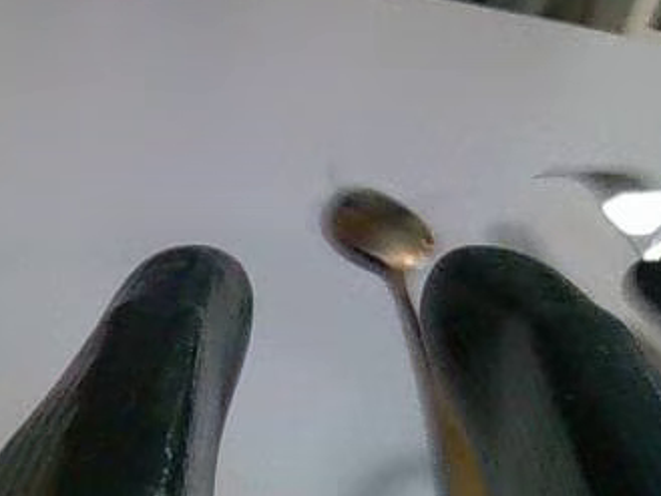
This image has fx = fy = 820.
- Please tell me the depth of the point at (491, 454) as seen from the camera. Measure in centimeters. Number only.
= 8.9
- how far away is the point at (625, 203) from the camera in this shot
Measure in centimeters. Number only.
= 41.0
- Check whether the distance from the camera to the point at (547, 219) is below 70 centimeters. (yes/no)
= Yes
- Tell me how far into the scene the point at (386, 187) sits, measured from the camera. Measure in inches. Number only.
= 14.1
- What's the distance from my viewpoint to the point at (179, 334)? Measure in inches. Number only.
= 2.9
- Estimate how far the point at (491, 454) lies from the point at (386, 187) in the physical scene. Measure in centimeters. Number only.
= 27.3
